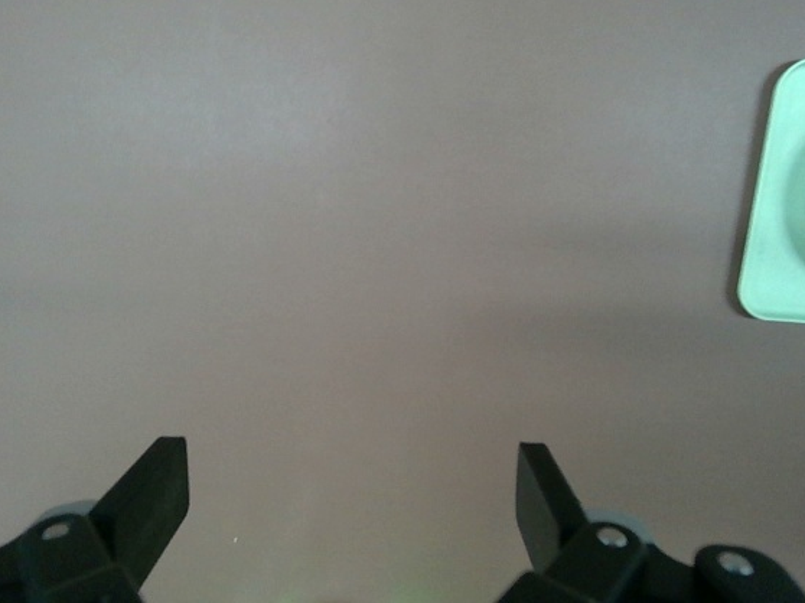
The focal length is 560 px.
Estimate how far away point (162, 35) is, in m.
0.581
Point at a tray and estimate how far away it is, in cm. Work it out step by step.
Location: (789, 282)
Endpoints: (791, 67), (791, 320)
Size in the image = 320 − 67 = 253 px
Real size ≈ 26.1 cm
Depth = focal length × real size / size in the image = 560 × 26.1 / 253 = 57.8 cm
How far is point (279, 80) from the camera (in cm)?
58.2
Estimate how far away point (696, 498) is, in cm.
63.1
